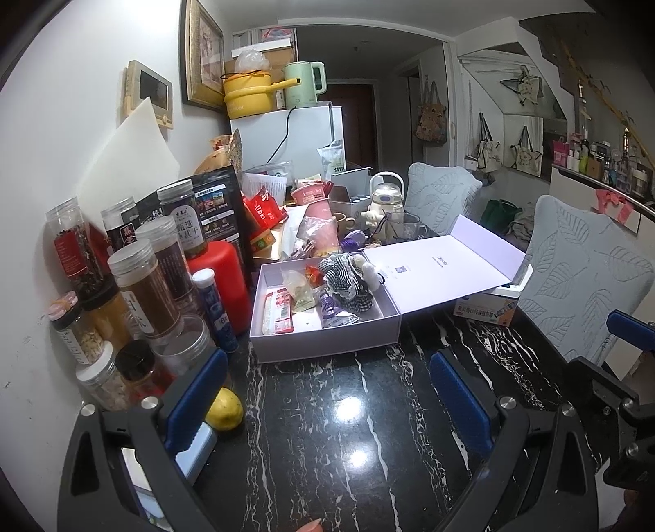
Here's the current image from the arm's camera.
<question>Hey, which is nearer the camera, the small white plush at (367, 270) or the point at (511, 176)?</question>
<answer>The small white plush at (367, 270) is closer.</answer>
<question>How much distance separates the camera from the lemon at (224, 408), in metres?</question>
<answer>It's roughly 0.249 meters from the lens.</answer>
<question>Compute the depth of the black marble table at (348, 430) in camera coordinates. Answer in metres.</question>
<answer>Estimated at 0.264 meters.</answer>
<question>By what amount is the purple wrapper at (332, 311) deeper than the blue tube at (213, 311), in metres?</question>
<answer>About 0.059 meters further away.</answer>
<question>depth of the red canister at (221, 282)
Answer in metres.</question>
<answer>It's about 0.367 meters away.</answer>
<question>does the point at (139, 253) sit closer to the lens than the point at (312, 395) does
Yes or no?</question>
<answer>yes</answer>
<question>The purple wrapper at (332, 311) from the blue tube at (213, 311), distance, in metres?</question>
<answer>The distance is about 0.185 meters.</answer>
